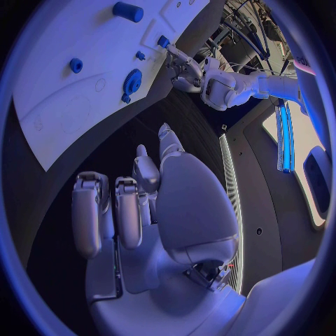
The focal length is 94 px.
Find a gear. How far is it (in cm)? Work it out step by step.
Position in the image: (131, 82)
Edges: (127, 93), (139, 69)
Size in pixels = sqrt((139 - 127)**2 + (93 - 69)**2) = 27 px
True size ~ 5.8 cm
Depth = focal length * true size / size in pixels = 94 * 5.8 / 27 = 20.2 cm
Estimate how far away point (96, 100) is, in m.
0.143
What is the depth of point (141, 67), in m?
0.190
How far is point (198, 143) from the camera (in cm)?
153.0
